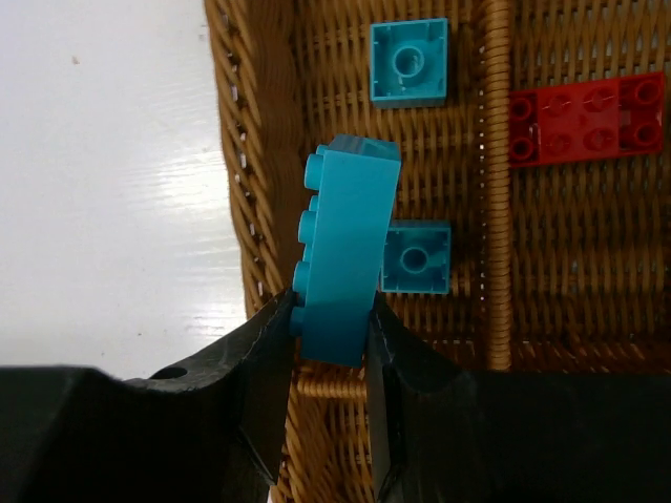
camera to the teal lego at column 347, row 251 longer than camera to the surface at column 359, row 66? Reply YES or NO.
NO

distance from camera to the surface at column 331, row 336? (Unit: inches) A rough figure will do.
5 inches

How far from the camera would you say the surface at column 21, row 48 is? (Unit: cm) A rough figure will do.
24 centimeters

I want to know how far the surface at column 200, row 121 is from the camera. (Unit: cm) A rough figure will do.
22 centimeters

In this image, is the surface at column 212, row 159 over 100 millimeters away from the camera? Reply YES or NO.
YES

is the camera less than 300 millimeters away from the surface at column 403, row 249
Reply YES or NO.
YES

